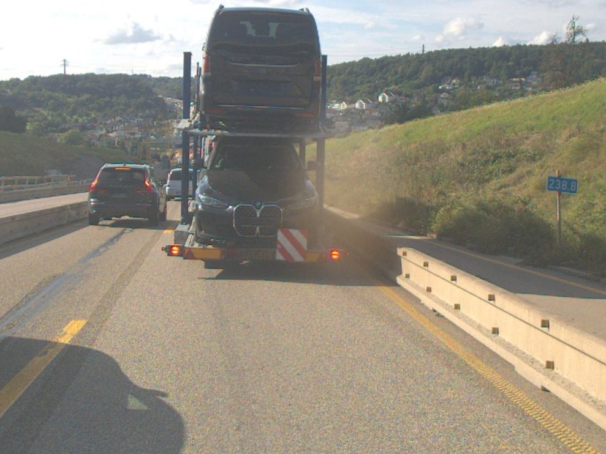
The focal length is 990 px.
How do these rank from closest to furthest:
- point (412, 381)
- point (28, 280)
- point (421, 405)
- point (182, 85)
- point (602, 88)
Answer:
point (421, 405)
point (412, 381)
point (28, 280)
point (182, 85)
point (602, 88)

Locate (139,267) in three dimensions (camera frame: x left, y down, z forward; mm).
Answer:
(2561, 598, 15429)

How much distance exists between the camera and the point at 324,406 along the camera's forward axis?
6.56 m

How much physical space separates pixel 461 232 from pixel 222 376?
585 inches

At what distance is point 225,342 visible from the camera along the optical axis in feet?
29.1

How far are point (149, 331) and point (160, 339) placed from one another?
339mm

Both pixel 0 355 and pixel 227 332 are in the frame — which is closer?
pixel 0 355

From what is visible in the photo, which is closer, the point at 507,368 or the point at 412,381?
the point at 412,381

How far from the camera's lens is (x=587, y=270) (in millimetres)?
15319

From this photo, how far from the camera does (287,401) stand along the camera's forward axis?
6707mm

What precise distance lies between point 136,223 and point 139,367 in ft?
67.1

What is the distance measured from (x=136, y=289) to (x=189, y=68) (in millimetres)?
5719

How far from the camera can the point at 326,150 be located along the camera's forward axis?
1738 centimetres

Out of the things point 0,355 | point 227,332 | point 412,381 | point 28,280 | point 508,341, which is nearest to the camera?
point 412,381

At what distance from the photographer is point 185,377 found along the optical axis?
739cm

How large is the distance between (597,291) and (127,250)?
28.9 ft

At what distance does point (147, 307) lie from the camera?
10938 millimetres

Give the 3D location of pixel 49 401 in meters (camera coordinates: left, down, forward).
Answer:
(1.67, 1.10, 6.49)

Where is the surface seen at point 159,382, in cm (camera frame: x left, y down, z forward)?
(104, 107, 715)

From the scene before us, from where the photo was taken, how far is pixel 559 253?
16.8 meters

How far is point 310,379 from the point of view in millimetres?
7370

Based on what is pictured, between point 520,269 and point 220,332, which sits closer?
point 220,332

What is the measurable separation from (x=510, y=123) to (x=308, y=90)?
144 ft
